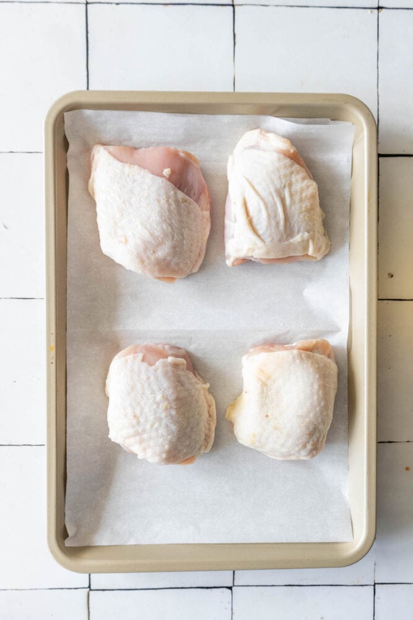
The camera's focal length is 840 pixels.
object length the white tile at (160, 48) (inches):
4
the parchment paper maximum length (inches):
12
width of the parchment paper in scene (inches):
8
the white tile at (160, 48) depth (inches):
24
